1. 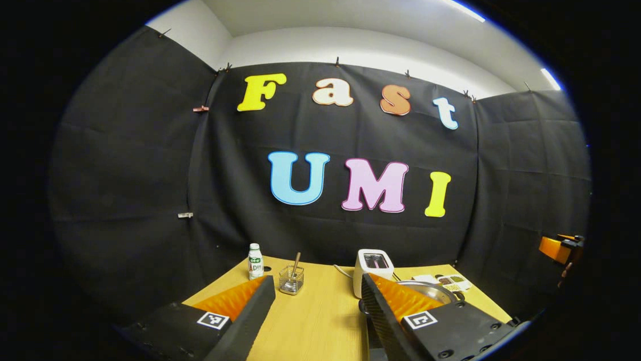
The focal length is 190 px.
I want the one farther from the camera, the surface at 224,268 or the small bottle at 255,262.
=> The surface at 224,268.
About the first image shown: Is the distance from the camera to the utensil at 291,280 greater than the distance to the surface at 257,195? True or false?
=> false
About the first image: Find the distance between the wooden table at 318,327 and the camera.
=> 38.1 cm.
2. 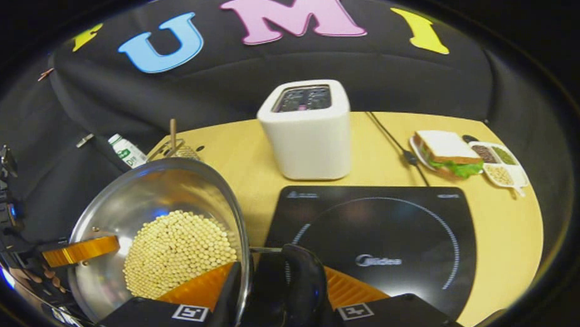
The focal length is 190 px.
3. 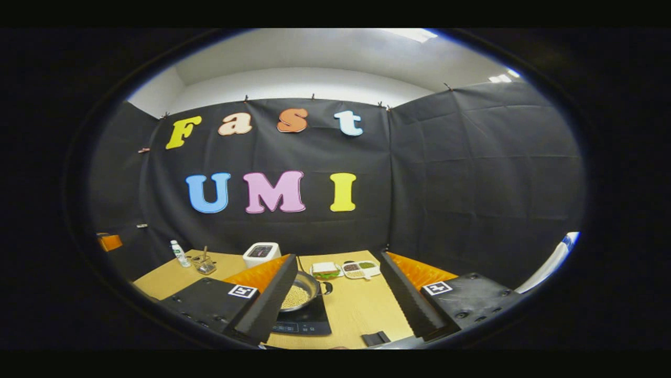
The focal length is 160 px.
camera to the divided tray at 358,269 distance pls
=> I'd estimate 65.8 cm.
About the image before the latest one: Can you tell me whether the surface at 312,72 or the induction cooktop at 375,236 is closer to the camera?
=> Looks like the induction cooktop at 375,236.
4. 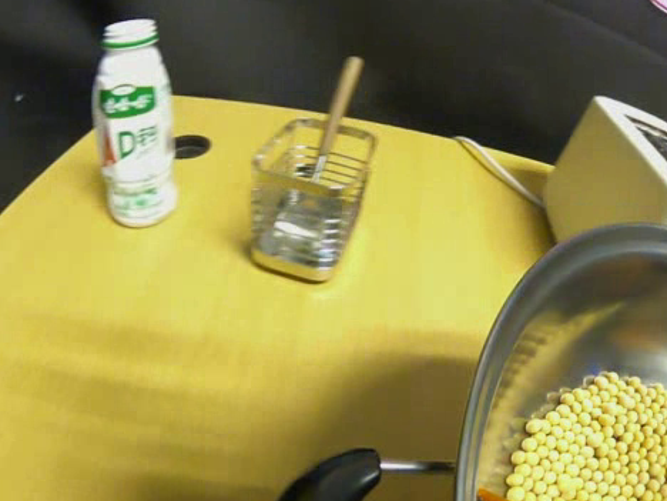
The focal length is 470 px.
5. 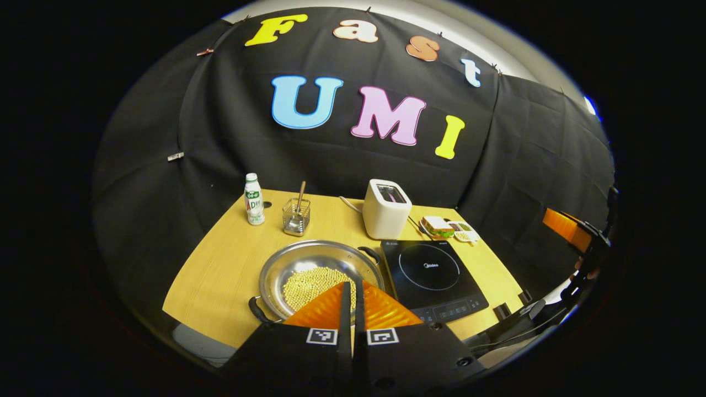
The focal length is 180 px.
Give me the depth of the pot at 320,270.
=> The camera is 44.0 cm from the pot at 320,270.
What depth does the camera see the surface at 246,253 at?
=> 42.9 cm or so.
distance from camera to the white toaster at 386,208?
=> Its depth is about 55.0 cm.
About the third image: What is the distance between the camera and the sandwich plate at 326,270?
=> Depth: 61.0 cm.
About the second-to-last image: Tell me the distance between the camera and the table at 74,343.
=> About 28.5 cm.
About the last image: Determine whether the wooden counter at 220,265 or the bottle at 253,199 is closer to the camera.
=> Closer: the wooden counter
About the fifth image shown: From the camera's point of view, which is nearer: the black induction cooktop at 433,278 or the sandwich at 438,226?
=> It's the black induction cooktop.
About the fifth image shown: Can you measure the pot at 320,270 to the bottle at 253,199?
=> Roughly 33.1 cm.
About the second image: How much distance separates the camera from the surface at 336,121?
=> Maybe 23.4 cm.
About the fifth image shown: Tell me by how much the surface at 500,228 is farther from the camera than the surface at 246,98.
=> About 38.8 cm further away.
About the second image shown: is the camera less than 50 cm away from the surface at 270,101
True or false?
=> true
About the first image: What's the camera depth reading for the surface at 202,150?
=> It's about 99.4 cm away.
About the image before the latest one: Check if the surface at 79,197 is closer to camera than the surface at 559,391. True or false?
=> false
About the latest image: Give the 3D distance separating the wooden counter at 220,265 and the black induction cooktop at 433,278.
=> ~58.1 cm
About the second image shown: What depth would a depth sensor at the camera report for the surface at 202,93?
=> Close to 72.1 cm.
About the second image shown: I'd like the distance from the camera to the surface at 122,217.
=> It's roughly 17.8 cm from the lens.
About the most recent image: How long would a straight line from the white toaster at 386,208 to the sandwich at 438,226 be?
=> 27.3 cm
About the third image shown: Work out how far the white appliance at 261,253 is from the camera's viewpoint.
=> Estimated at 62.1 cm.
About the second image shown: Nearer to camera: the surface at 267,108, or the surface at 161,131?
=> The surface at 267,108 is in front.
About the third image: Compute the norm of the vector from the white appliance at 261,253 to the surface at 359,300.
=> Straight line: 47.2 cm.
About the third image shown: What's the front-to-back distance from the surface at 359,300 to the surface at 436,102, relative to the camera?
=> 15.9 cm more distance.
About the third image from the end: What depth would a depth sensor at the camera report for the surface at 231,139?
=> 83.1 cm from the camera.
